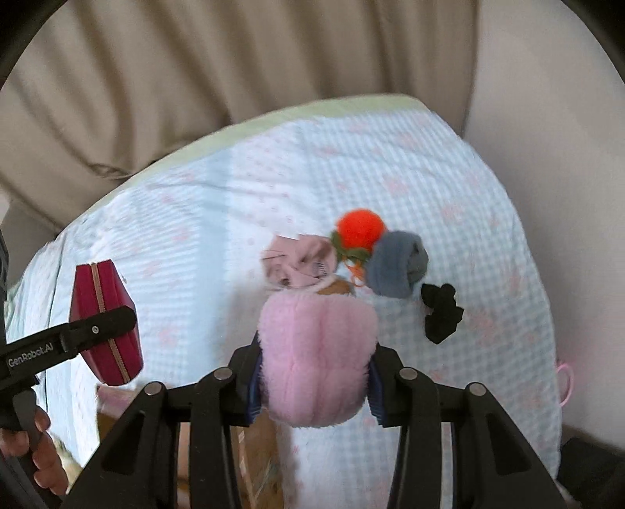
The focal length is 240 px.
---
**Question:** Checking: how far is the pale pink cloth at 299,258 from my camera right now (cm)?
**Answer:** Along the camera's viewing axis, the pale pink cloth at 299,258 is 34.5cm out.

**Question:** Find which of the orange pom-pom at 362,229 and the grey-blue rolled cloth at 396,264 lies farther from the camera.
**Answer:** Between the orange pom-pom at 362,229 and the grey-blue rolled cloth at 396,264, the object deeper in the scene is the orange pom-pom.

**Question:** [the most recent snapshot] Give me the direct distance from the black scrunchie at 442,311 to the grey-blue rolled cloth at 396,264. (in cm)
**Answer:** In the real scene, the black scrunchie at 442,311 and the grey-blue rolled cloth at 396,264 are separated by 8.9cm, point to point.

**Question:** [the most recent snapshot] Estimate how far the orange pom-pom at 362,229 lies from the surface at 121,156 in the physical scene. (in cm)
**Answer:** In the real scene, the surface at 121,156 and the orange pom-pom at 362,229 are separated by 86.9cm, point to point.

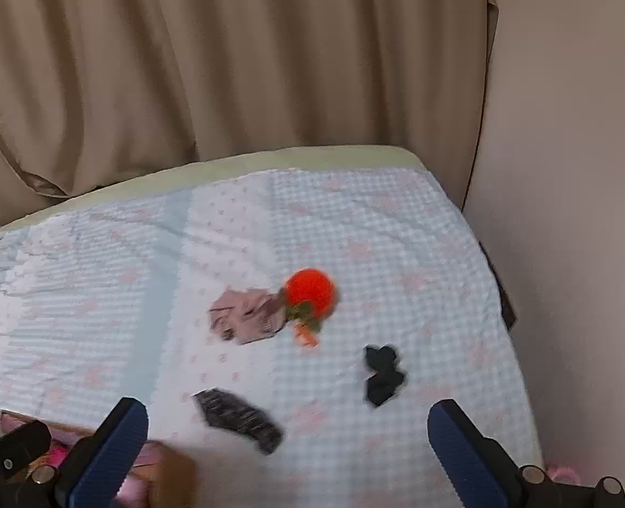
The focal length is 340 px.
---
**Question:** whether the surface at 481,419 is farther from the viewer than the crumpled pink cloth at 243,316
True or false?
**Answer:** false

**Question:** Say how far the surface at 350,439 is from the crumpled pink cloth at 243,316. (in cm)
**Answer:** The 3D distance between the surface at 350,439 and the crumpled pink cloth at 243,316 comes to 22.1cm.

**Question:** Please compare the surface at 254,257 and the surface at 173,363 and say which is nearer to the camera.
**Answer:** Out of the surface at 254,257 and the surface at 173,363, closest to the camera is the surface at 173,363.

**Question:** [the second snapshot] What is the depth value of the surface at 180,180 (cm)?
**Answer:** Looking through the camera, the surface at 180,180 is about 78.9cm away.

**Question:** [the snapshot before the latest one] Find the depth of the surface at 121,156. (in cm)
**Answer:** From the look of it, the surface at 121,156 is 58.7cm from the camera.

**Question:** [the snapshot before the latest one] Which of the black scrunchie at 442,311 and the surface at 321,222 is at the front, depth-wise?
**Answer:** When the black scrunchie at 442,311 and the surface at 321,222 are compared by distance to the camera, the closer is the black scrunchie at 442,311.

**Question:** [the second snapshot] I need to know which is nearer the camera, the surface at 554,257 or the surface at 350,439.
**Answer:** Looking at the surface at 554,257 and the surface at 350,439, what sits nearer the lens is the surface at 350,439.

